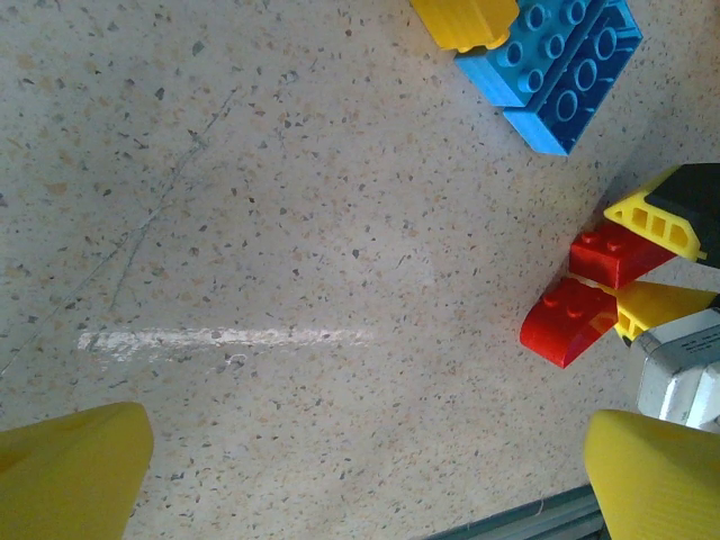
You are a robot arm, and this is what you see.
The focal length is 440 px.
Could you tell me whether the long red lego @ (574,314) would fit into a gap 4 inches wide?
Yep
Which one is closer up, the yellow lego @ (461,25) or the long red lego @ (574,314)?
yellow lego
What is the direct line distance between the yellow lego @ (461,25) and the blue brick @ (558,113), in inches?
2.6
